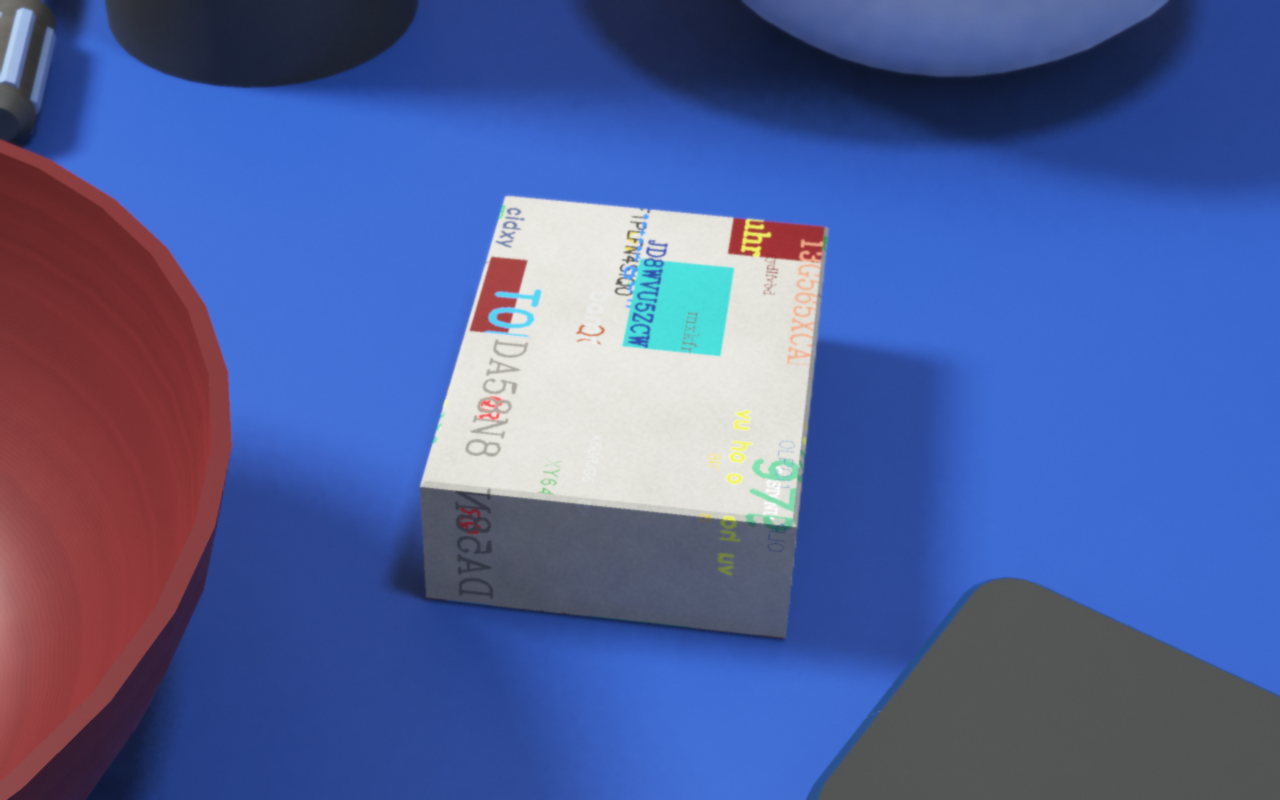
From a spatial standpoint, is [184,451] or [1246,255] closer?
[184,451]

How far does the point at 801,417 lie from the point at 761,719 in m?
0.05

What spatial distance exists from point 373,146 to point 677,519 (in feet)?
0.54

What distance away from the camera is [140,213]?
48.2 cm

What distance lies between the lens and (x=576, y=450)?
0.39 meters

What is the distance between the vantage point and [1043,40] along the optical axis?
1.610ft

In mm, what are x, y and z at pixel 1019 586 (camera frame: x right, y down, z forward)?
(67, 33, 393)

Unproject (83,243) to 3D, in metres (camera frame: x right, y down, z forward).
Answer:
(-0.096, -0.027, 0.382)

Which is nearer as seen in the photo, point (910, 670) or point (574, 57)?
point (910, 670)

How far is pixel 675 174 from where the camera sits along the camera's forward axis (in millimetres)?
498

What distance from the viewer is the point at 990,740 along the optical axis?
0.37 metres

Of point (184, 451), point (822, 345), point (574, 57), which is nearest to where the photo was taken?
point (184, 451)

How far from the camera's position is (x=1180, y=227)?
48.8 centimetres

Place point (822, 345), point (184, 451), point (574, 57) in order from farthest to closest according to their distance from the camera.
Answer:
point (574, 57), point (822, 345), point (184, 451)

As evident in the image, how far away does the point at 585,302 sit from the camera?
1.366ft

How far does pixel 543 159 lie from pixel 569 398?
4.66 inches

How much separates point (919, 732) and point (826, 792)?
0.068ft

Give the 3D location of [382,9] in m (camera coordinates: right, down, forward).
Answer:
(-0.061, -0.092, 0.525)

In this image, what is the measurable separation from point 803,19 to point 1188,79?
10.1cm

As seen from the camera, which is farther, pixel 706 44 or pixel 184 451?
pixel 706 44

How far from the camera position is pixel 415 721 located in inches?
14.84

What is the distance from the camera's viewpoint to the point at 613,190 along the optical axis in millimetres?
493

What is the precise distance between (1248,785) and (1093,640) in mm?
37
